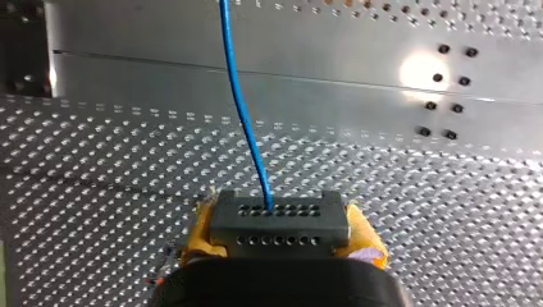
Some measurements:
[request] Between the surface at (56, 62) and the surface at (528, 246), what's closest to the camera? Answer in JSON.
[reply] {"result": "surface at (56, 62)"}
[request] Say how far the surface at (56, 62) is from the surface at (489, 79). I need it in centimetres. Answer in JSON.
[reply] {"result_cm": 46.9}
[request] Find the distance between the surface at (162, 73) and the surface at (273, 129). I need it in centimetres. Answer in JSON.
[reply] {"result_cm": 13.6}
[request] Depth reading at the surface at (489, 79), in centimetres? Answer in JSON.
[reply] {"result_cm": 42.2}
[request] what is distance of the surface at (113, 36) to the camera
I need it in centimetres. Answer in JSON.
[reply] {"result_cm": 40.9}
